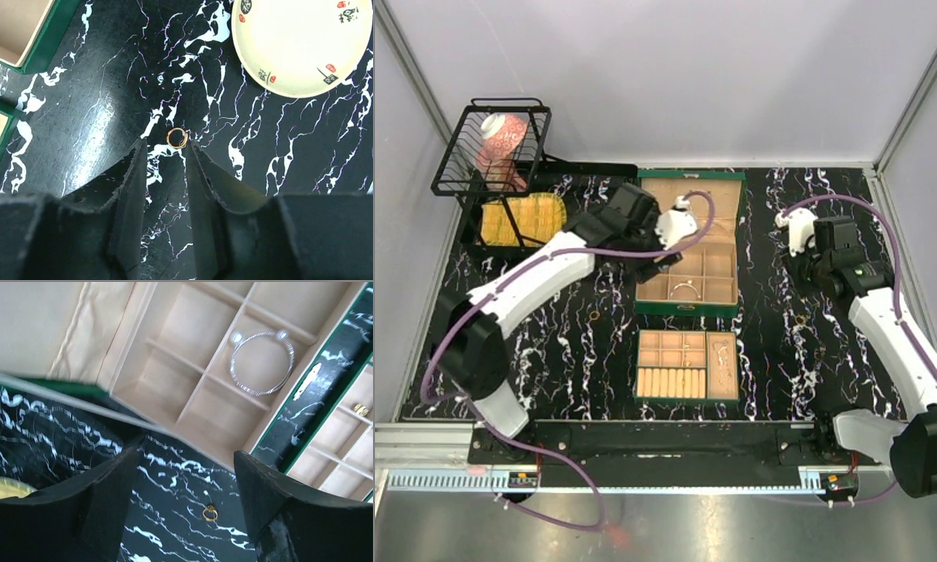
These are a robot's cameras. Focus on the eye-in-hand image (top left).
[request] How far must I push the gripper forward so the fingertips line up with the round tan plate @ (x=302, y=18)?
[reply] ~18.0 cm
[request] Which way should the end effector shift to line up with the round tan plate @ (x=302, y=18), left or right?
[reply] right
